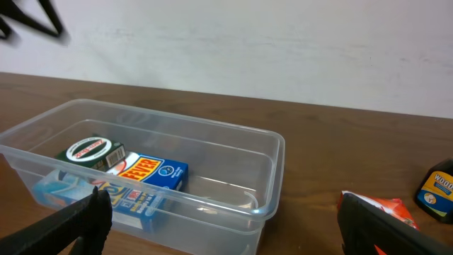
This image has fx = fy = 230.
Lining my fingers up with the container at (211,222) takes a sideways move of 12 mm left.
The axial distance from the jaws to the container at (211,222) is 77 mm.
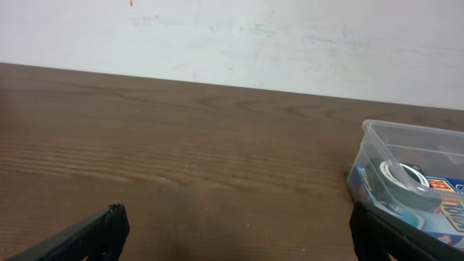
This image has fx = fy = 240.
Lining my fingers up with the container at (407,176) takes a sideways move of 178 mm right.
The axial distance from the jaws to the container at (407,176) is 124 mm.
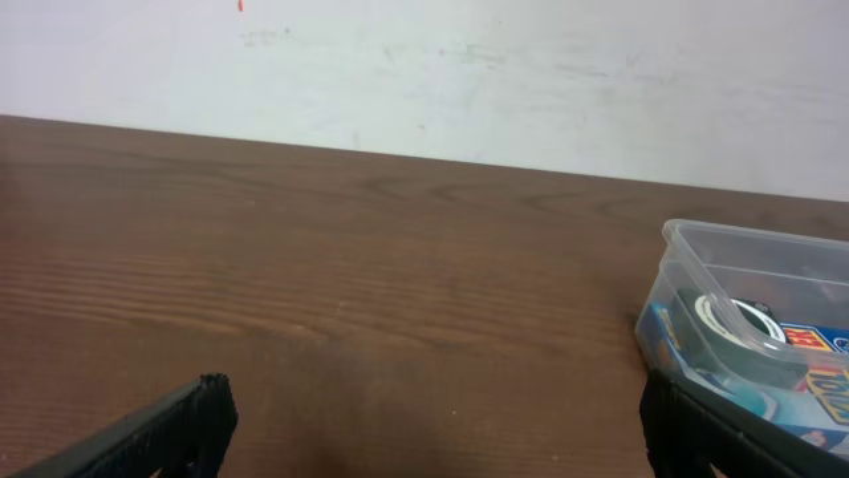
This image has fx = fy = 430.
Lining my fingers up with the container at (744,323) takes a sideways move of 178 mm right.
The axial distance from the jaws to the container at (744,323) is 123 mm.
